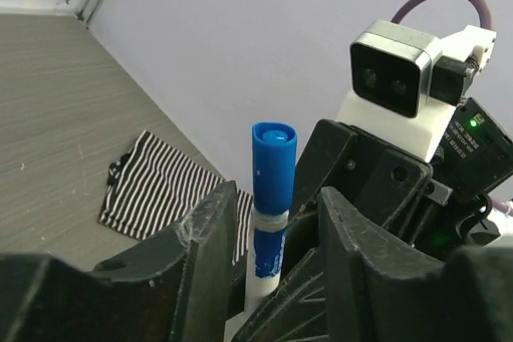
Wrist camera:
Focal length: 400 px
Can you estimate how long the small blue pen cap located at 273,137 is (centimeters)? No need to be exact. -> 3
